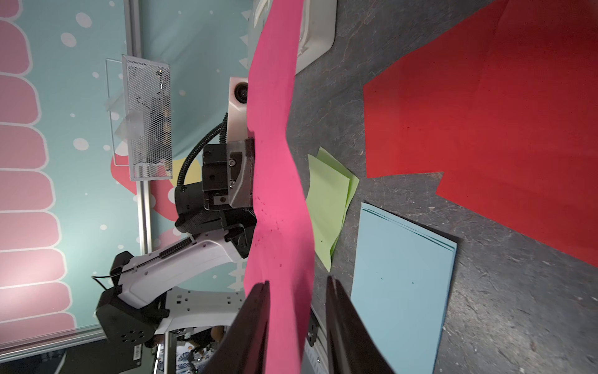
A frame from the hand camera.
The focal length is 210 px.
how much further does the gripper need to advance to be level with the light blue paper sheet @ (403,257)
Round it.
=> 15 cm
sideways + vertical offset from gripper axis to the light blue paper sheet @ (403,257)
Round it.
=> 15 cm to the right, then 13 cm down
